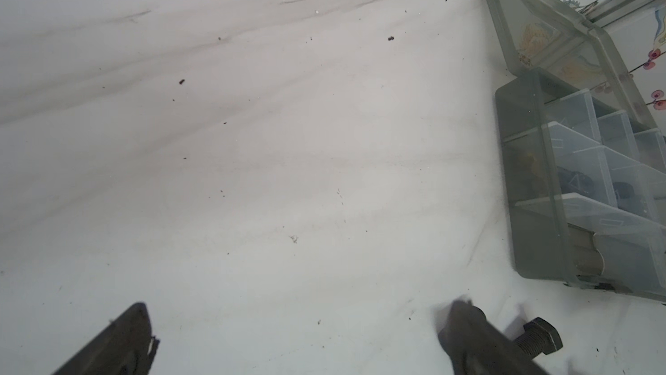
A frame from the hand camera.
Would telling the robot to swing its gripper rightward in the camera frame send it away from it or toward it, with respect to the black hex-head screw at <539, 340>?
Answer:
toward it
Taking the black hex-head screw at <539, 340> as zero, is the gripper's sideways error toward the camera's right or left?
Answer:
left
